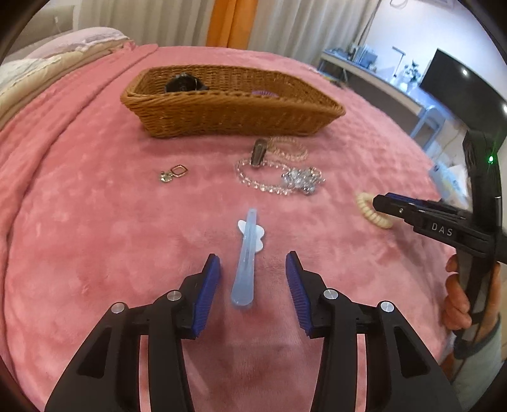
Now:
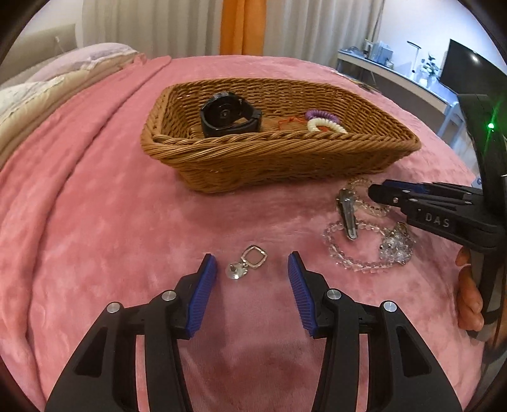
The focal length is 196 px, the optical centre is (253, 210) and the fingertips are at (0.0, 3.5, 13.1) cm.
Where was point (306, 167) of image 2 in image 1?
[233, 121]
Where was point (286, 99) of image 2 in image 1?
[238, 81]
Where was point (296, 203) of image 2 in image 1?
[219, 145]
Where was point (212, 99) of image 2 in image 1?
[174, 78]
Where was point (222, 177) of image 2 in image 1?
[168, 122]
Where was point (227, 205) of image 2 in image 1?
[169, 143]
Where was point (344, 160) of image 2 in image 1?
[266, 118]
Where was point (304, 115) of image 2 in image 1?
[250, 92]
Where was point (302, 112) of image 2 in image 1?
[249, 91]
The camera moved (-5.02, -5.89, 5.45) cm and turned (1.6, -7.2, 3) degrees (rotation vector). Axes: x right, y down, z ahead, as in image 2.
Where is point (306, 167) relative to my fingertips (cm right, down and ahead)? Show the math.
Match in image 1: (233, 121)
Lens distortion: too large to triangulate
Depth by eye ≈ 15.6 cm
Right of the camera ≈ 4.5 cm
Down from the camera ≈ -3.6 cm
Offset = (right, down, depth) − fingertips = (4.5, -3.6, 15.6) − (0.0, 3.5, 13.1) = (4.5, -7.1, 2.5) cm
Between the fingers? no
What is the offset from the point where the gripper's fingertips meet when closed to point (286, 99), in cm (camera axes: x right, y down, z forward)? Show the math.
Match in image 1: (238, 81)
Lens distortion: too large to triangulate
Depth by eye ≈ 25.3 cm
Right of the camera ≈ 4.9 cm
Down from the camera ≈ -16.4 cm
Offset = (right, down, depth) − fingertips = (4.9, -16.4, 25.3) − (0.0, 3.5, 13.1) = (4.9, -19.9, 12.2) cm
Between the fingers? no
